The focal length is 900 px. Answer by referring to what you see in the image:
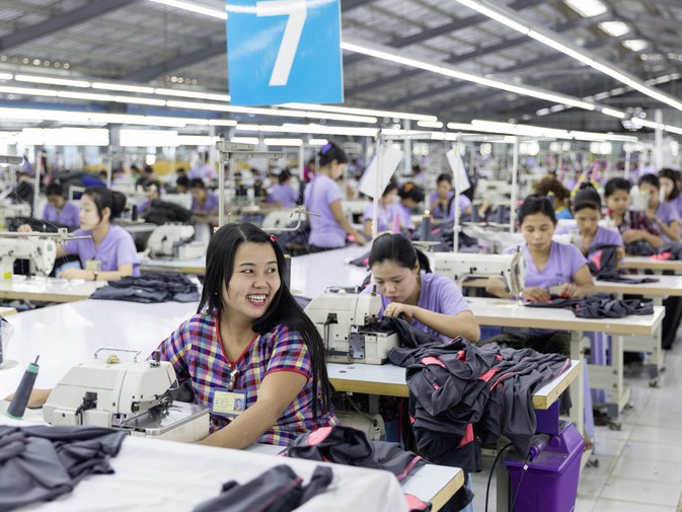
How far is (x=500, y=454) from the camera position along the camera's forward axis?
2788 mm

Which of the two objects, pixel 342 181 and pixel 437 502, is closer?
pixel 437 502

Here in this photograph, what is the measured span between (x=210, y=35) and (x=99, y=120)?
7373 mm

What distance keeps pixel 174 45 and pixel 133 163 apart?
426 centimetres

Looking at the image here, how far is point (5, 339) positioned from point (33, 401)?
0.52 metres

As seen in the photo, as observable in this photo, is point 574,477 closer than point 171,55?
Yes

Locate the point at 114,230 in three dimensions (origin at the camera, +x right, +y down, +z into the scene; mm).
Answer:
(-1345, -150, 5325)

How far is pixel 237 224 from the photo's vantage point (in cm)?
250

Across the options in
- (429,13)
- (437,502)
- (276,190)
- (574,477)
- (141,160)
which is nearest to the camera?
(437,502)

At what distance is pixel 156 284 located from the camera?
4.75 metres

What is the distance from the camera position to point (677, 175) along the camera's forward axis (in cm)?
880

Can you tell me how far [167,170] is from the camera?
20960mm

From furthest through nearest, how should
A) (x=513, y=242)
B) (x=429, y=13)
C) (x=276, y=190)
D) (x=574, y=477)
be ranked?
(x=429, y=13), (x=276, y=190), (x=513, y=242), (x=574, y=477)

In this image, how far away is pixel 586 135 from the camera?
9384mm

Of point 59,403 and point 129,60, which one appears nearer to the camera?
point 59,403

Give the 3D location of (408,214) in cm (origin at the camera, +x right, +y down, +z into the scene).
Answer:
(67, -41, 893)

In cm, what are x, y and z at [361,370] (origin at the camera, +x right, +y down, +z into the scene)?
(7, 40, 314)

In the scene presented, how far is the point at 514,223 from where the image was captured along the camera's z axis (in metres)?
7.03

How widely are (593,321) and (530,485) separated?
1529 mm

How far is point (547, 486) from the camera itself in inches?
109

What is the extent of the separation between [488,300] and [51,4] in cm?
976

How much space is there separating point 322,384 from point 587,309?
2.14m

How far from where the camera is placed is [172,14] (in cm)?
1401
